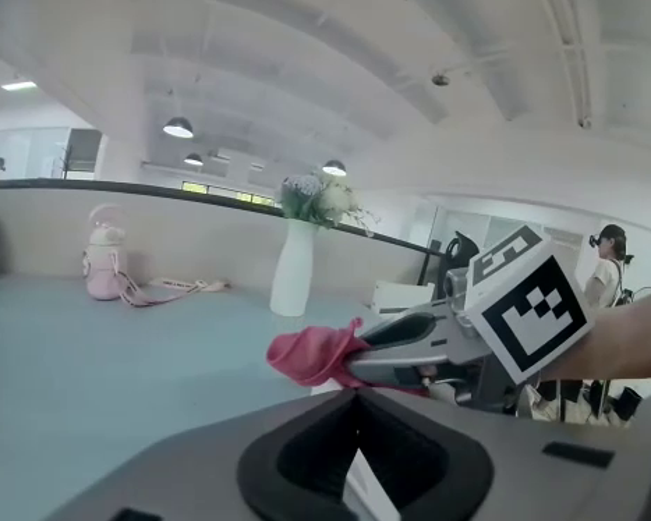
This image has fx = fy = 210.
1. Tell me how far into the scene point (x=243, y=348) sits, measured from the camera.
The camera is separated from point (x=243, y=348) by 34.2 centimetres.
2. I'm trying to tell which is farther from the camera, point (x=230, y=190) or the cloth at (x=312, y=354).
Of point (x=230, y=190) and the cloth at (x=312, y=354), the one sitting further away is point (x=230, y=190).
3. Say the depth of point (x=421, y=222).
The distance between the lens and point (x=421, y=222) is 436.3 centimetres.
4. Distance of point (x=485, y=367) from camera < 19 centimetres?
yes
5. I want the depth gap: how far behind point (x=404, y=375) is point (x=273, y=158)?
In this image, point (x=273, y=158) is behind point (x=404, y=375) by roughly 514.4 centimetres.
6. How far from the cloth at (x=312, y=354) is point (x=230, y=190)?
The straight-line distance between point (x=230, y=190) and the cloth at (x=312, y=354) is 593.0 centimetres.
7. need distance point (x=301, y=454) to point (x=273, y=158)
The direct distance between point (x=301, y=454) and point (x=273, y=158) works out to 606.2 centimetres.
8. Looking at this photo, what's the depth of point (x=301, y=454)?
The camera sees point (x=301, y=454) at a depth of 5.7 centimetres.
